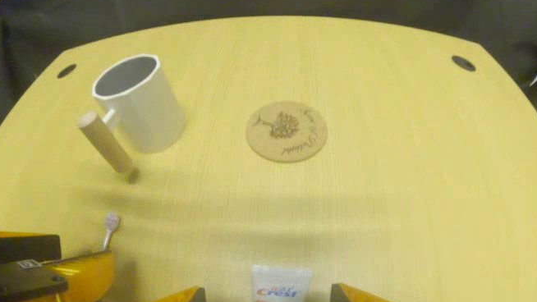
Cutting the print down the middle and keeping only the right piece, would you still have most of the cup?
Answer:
no
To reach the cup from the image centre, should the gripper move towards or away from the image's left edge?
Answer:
towards
